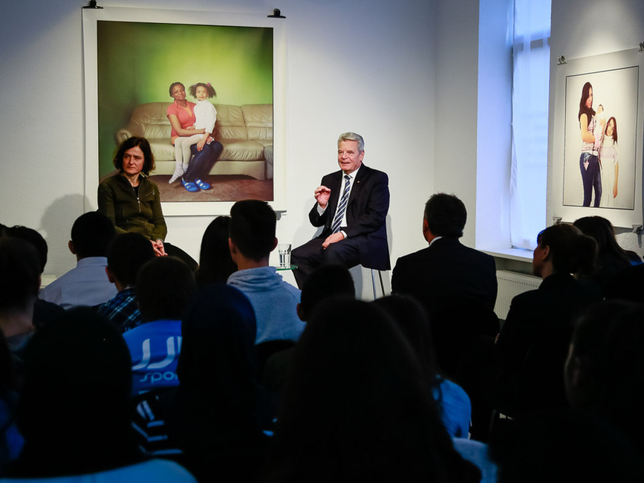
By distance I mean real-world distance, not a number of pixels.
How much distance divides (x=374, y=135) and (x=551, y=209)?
227 cm

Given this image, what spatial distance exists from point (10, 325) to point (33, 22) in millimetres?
5474

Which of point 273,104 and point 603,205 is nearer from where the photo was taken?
point 603,205

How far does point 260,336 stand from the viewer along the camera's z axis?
2.87 metres

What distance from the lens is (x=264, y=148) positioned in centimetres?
758

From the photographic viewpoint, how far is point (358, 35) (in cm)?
785

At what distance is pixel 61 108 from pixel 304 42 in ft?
8.31

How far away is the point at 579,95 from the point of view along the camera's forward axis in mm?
6036

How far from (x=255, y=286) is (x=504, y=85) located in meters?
5.33

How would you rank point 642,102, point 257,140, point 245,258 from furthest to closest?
point 257,140
point 642,102
point 245,258

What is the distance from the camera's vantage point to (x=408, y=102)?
317 inches

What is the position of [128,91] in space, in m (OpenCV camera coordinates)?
(-1.90, -1.47, 7.25)

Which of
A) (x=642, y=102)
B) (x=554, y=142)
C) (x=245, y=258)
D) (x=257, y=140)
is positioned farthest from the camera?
(x=257, y=140)

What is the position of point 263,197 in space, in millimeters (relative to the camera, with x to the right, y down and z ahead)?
(-602, -454, 7563)

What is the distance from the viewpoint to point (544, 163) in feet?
23.4

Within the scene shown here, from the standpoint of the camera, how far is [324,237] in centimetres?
703

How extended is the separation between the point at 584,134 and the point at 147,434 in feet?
16.3

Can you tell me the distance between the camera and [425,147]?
8.14m

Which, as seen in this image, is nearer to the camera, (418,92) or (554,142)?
(554,142)

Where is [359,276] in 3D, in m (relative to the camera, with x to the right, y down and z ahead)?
(0.41, 0.37, 7.95)

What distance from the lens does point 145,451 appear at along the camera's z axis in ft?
6.45

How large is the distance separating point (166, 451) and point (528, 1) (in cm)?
651

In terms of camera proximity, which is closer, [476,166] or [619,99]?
[619,99]
